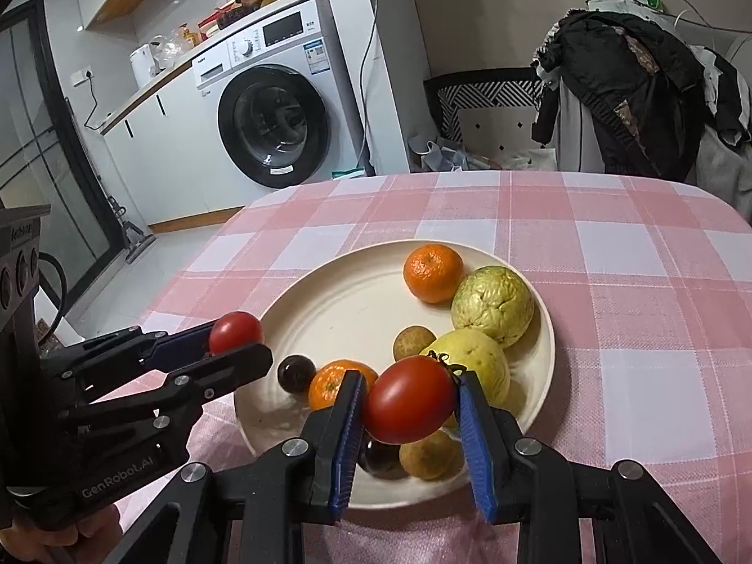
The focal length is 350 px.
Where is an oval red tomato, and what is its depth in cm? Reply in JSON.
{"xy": [410, 400], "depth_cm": 10.4}
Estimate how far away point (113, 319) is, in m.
1.26
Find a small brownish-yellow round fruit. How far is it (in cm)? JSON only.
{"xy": [413, 339], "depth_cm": 19.2}
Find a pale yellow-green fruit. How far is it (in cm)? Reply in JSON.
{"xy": [492, 301], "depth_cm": 17.7}
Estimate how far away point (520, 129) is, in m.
1.35
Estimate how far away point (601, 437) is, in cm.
15.2
